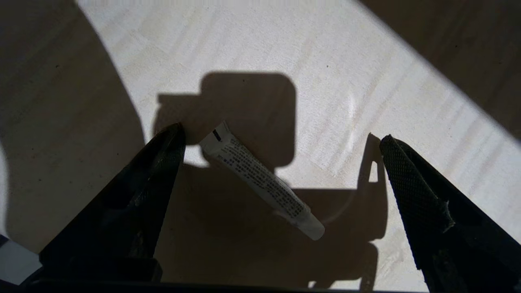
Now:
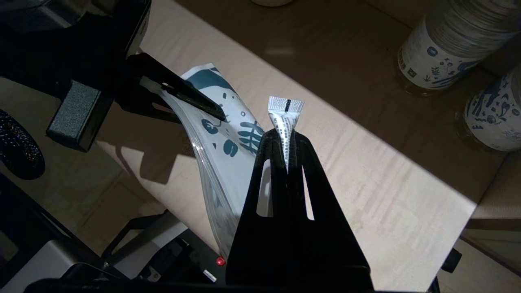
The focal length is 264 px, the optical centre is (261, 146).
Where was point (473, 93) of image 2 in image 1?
out of view
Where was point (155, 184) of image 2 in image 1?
out of view
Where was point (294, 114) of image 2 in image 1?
moved
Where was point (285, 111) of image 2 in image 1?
moved
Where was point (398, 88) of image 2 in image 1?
out of view
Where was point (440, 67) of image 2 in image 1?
out of view
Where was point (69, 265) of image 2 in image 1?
out of view
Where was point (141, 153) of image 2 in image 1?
out of view
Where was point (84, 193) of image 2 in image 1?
out of view
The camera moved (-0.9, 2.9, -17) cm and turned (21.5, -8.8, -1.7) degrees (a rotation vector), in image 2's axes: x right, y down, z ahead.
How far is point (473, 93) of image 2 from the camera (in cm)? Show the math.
Same point in image 1: out of view, so can't triangulate
Depth ≈ 30.3 cm
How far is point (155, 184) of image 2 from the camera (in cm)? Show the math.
Same point in image 1: out of view, so can't triangulate
Depth ≈ 29.7 cm
